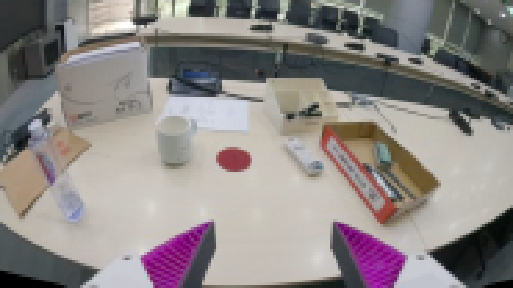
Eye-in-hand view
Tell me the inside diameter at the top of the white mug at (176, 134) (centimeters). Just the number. 7
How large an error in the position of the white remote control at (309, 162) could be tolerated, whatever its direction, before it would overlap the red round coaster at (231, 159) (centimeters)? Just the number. 11
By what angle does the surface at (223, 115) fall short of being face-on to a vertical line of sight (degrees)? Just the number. 0
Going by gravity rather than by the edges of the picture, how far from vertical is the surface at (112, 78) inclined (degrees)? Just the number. 1
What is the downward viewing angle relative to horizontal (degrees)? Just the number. 37
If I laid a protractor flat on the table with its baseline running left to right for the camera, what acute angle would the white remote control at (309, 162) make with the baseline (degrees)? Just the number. 60
